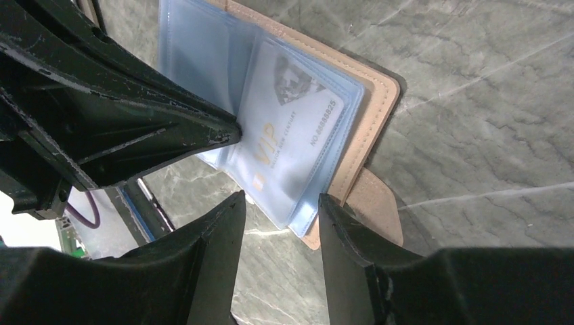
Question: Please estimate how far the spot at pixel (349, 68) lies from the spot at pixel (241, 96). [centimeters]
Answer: Approx. 6.9 cm.

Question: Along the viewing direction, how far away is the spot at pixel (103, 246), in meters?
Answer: Approx. 0.546 m.

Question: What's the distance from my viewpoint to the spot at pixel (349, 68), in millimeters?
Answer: Approx. 121 mm.

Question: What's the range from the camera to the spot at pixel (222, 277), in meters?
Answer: Approx. 0.094 m.

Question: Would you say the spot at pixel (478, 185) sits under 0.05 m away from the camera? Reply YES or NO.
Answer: NO.

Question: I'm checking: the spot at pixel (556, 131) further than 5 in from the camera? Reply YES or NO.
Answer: NO.

